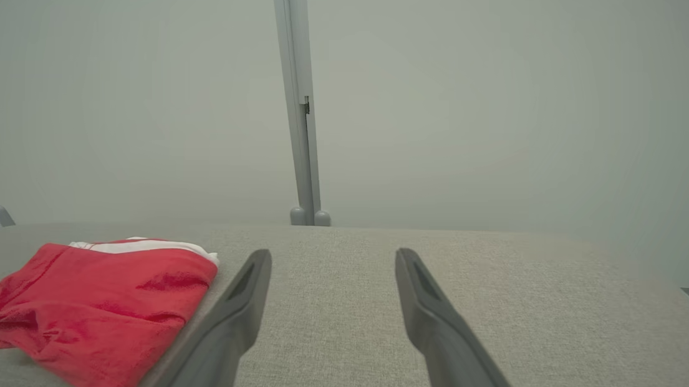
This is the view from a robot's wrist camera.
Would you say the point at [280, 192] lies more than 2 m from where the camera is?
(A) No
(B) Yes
(A)
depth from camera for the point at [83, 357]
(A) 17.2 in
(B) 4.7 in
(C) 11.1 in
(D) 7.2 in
(D)
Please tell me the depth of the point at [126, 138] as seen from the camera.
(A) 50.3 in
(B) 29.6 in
(B)
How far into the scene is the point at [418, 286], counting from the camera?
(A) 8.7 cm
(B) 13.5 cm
(A)
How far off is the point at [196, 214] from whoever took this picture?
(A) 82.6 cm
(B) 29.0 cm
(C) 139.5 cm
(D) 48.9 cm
(A)
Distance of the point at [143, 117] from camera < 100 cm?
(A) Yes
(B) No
(A)
